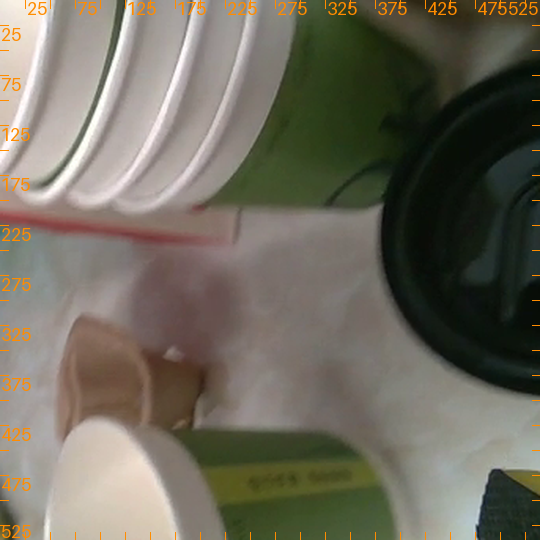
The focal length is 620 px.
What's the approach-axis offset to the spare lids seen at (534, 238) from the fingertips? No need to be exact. approximately 9cm
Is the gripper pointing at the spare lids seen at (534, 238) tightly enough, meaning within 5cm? nope
